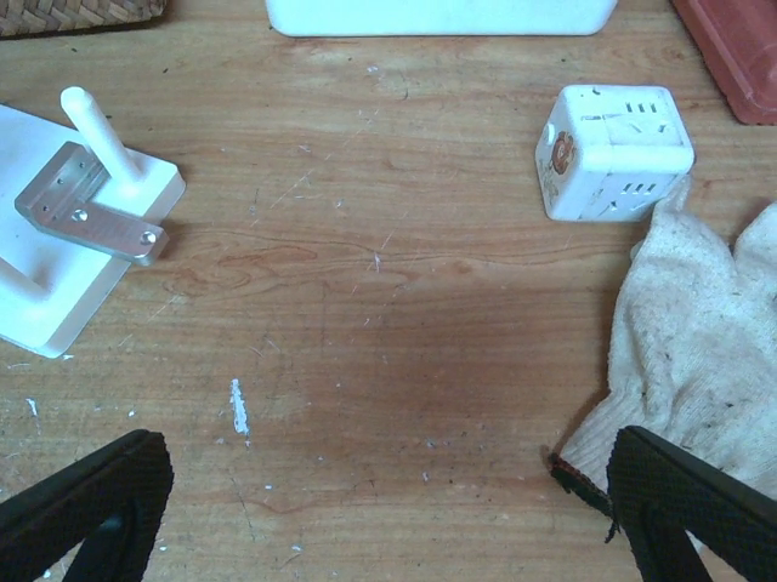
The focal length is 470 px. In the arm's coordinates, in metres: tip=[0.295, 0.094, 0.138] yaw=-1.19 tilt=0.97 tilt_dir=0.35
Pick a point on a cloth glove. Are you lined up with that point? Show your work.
Cloth glove: at (710, 351)
Spot straight below the gripper: (379, 501)
Offset right in the image ≈ 0.159 m
Offset up in the image ≈ 0.067 m
Image right, in the arm's axes = (cos(yaw), sin(yaw)) = (cos(-1.19), sin(-1.19)) = (0.372, -0.928)
Image up, in the arm's axes = (-sin(yaw), cos(yaw)) = (0.928, 0.372)
Move = offset right · image right + offset up · image up = 0.159 · (0.372, -0.928) + 0.067 · (0.928, 0.372) = (0.121, -0.123) m
Target = tip + move = (0.295, 0.094) + (0.121, -0.123) = (0.416, -0.029) m
Distance to move = √(0.121² + (-0.123)²) = 0.173 m
Lined up (within 0.02 m)? 0.173 ≥ 0.02, so no
